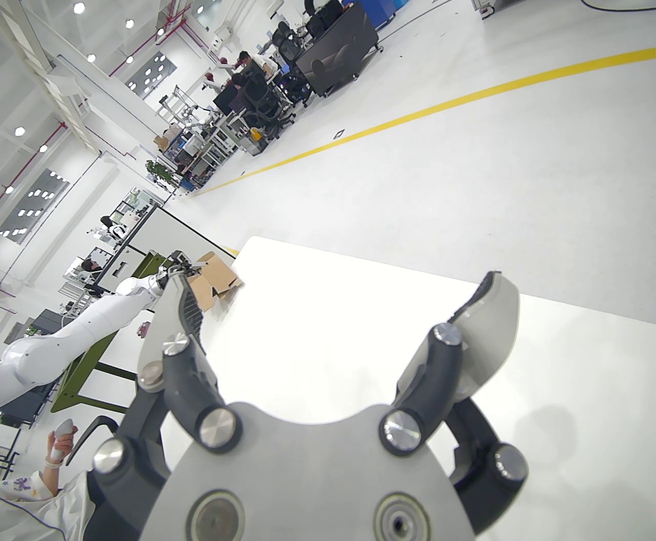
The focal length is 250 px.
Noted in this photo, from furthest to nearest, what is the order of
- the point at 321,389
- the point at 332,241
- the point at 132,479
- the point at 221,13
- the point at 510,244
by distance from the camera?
the point at 221,13
the point at 332,241
the point at 510,244
the point at 321,389
the point at 132,479

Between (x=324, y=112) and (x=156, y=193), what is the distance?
4.57 m

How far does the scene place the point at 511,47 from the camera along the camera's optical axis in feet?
5.02

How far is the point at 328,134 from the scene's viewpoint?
2.75 meters

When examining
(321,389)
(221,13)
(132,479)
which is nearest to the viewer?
(132,479)

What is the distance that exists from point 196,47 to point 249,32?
1596 millimetres

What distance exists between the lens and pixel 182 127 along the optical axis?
5.04m

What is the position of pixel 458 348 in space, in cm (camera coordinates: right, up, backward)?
(3.9, -2.7, -7.0)

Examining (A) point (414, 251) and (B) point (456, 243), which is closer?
(B) point (456, 243)

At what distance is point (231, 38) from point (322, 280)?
24.322ft

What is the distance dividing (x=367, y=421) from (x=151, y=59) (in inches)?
328.63

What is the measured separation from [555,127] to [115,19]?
7.23 m

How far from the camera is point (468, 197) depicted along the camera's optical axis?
3.689ft

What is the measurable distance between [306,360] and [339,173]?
191.4cm

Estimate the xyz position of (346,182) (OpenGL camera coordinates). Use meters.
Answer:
(0.181, 0.592, -1.948)

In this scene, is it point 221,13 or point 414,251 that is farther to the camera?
point 221,13

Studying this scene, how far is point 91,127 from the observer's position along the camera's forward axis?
17.126 feet

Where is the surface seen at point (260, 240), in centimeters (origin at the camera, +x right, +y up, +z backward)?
(-21.8, 5.6, -83.4)

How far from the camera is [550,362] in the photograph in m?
0.21

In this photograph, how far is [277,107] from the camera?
3.83 metres

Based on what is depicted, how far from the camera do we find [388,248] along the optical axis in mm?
1287

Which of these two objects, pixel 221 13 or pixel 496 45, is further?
pixel 221 13

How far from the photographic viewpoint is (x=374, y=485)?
47mm
